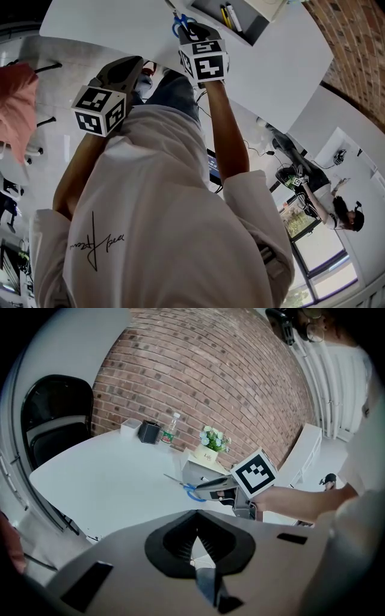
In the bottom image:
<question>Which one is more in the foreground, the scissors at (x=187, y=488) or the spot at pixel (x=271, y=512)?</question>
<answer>The scissors at (x=187, y=488).</answer>
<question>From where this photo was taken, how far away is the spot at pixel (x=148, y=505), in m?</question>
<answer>0.21 meters.</answer>
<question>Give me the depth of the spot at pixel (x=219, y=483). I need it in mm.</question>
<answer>215 millimeters.</answer>
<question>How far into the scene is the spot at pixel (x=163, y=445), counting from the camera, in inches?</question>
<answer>19 inches.</answer>
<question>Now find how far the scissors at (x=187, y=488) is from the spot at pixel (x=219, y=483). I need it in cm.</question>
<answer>9 centimeters.</answer>
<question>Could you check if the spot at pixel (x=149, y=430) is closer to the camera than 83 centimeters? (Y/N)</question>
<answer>Y.</answer>
